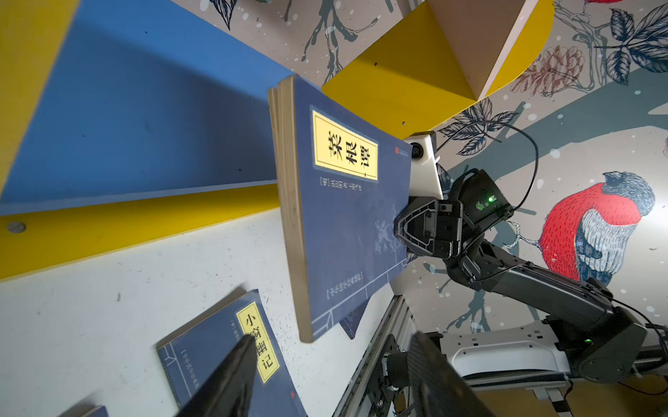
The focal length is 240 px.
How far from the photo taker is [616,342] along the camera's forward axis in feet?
1.13

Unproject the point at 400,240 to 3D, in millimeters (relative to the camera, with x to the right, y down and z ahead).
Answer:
(71, 31, 259)

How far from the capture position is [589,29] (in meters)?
0.57

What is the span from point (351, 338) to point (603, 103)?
2.535ft

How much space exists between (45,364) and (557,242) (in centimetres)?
93.4

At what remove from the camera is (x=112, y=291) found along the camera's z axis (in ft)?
0.78

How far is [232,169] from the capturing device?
0.753 ft

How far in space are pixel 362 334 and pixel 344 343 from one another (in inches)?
3.33

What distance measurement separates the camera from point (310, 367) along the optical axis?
1.328 ft

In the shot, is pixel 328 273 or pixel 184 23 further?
pixel 184 23

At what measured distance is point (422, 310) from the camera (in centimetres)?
83.8

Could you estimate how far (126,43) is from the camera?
0.19 meters

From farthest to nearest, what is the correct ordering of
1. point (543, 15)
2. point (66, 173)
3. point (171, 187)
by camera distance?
point (543, 15) → point (171, 187) → point (66, 173)

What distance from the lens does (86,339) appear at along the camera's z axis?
212mm

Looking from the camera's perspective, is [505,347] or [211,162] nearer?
[211,162]

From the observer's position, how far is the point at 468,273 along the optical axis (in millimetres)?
367

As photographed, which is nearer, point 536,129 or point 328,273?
point 328,273

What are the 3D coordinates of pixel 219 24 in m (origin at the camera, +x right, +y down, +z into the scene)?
(-0.241, -0.361, 0.502)

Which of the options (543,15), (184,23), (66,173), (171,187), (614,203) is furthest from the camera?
(614,203)

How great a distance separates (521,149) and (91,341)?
882 mm

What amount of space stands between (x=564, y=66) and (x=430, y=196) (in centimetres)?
62.4

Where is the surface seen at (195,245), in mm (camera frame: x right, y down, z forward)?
(-185, 46, 324)

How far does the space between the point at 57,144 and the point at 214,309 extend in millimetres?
237
